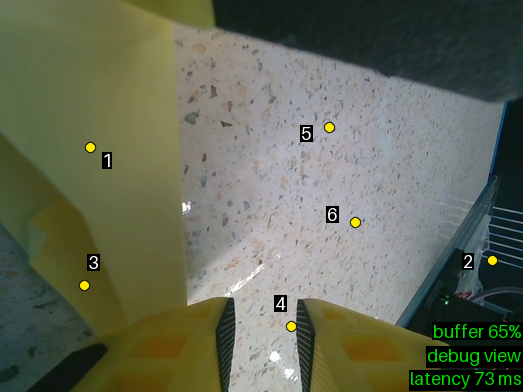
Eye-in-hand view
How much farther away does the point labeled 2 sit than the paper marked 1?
53.5 cm.

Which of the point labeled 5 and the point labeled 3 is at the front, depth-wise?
The point labeled 3.

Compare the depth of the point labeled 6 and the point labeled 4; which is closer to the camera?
The point labeled 4.

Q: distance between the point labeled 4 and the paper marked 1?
12.1 cm.

